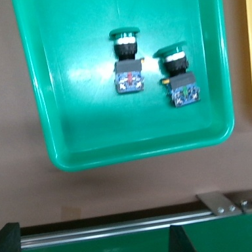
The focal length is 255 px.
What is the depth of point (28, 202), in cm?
37.7
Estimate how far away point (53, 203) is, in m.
0.38
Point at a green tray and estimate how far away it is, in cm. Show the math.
Position in the image: (73, 111)
Endpoints: (30, 76), (227, 57)
Size in pixels = sqrt((227 - 30)**2 + (76 - 57)**2) = 198 px
Physical size ~ 25.2 cm
Distance from the camera = focal length * physical size / size in pixels = 255 * 25.2 / 198 = 32.5 cm
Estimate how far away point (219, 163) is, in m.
0.37
